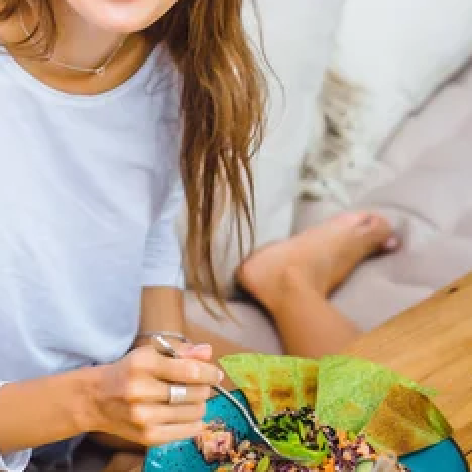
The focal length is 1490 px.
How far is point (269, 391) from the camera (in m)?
1.349
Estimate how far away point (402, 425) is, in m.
1.285
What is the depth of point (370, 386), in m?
1.324
